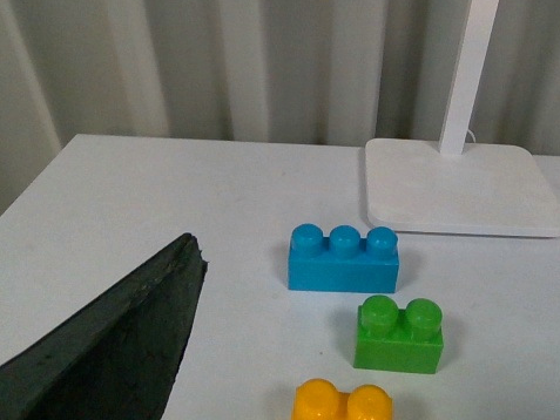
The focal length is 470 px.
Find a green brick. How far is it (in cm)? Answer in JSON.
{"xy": [398, 339], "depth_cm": 34.3}
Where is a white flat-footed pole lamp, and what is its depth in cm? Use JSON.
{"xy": [445, 187], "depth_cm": 55.2}
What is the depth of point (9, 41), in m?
0.621
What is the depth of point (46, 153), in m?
0.731
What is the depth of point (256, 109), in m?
0.665
